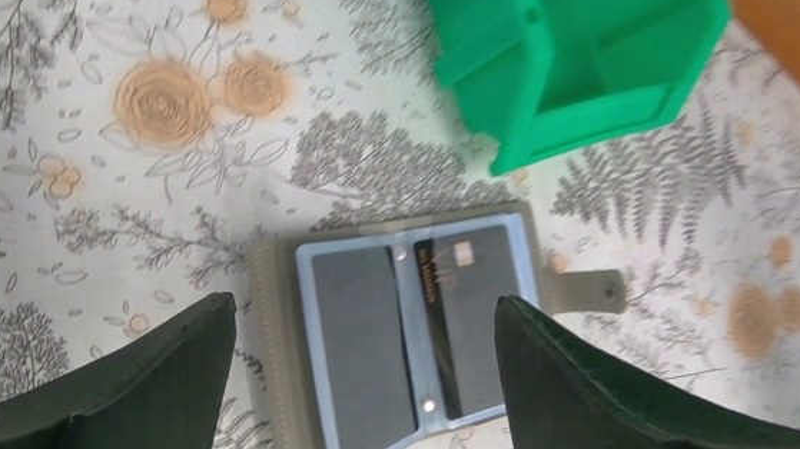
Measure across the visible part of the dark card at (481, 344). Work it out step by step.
Real size ~ 8.5 cm
Opposite edges: (459, 233), (494, 406)
Size in pixels = sqrt((494 - 459)**2 + (406 - 233)**2) = 177 px
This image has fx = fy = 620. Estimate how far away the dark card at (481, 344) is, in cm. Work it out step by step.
Depth = focal length * real size / size in pixels = 620 * 8.5 / 177 = 29.8 cm
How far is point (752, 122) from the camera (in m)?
0.406
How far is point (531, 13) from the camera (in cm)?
24.5
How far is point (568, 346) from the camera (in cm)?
10.7
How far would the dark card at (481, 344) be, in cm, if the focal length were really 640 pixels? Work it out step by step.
Depth = focal length * real size / size in pixels = 640 * 8.5 / 177 = 30.7 cm
